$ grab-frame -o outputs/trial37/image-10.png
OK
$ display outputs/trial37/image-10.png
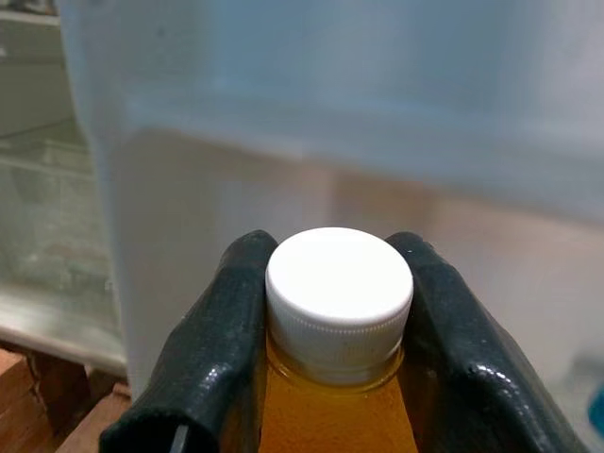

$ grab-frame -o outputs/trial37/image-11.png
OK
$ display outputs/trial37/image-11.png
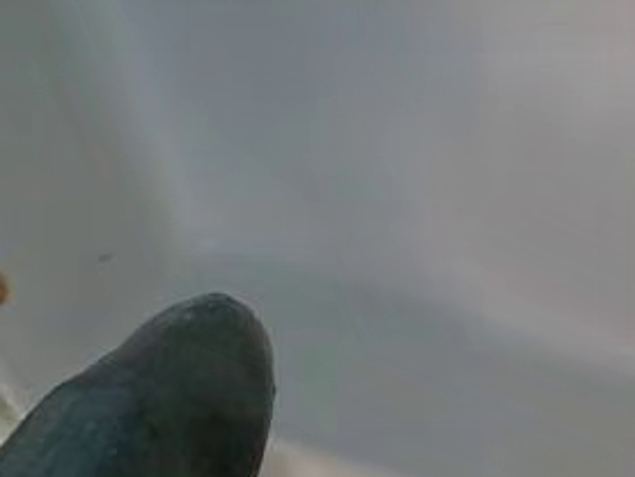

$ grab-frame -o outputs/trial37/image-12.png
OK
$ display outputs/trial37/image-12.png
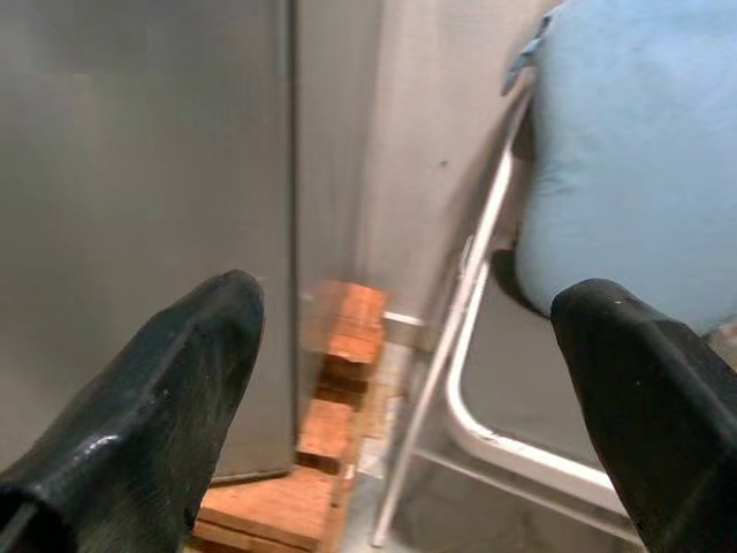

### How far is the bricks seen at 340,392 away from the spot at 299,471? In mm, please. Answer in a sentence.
Going straight from the bricks seen at 340,392 to the spot at 299,471 covers 240 millimeters.

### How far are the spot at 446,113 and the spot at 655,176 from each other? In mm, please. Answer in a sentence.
distance from the spot at 446,113 to the spot at 655,176 is roughly 339 millimeters

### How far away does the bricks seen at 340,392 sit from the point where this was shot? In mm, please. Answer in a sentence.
Looking through the camera, the bricks seen at 340,392 are about 900 millimeters away.

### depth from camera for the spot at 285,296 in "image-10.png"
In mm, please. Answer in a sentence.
The camera is separated from the spot at 285,296 in "image-10.png" by 67 millimeters.

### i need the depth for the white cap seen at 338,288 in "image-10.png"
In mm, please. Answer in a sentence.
By my estimate, the white cap seen at 338,288 in "image-10.png" is 68 millimeters from the camera.

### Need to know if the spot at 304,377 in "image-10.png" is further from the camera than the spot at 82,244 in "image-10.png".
No.

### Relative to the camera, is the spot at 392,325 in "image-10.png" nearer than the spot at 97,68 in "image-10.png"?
Yes.

